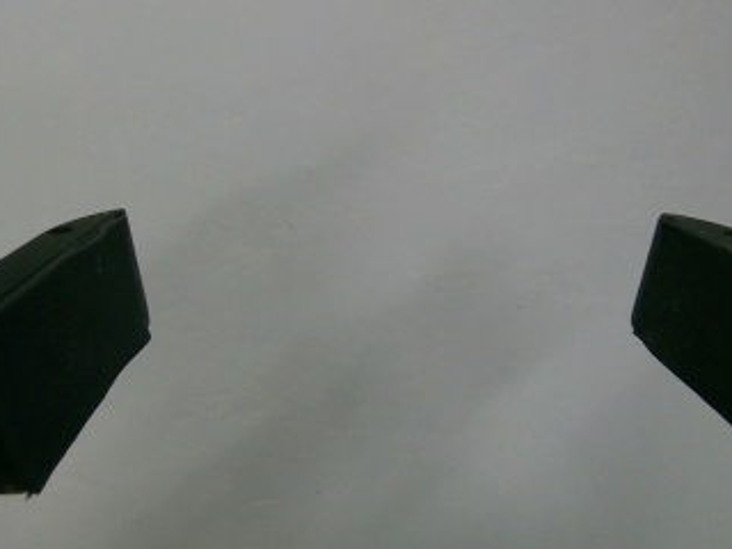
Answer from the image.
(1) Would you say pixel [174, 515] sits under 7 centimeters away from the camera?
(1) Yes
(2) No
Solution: (2)
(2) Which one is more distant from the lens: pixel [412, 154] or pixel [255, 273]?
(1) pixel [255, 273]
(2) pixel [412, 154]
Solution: (2)
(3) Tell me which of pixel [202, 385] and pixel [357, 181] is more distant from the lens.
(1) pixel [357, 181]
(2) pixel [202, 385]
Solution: (1)
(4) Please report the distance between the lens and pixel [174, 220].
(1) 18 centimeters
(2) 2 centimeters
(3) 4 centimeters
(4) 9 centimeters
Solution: (1)
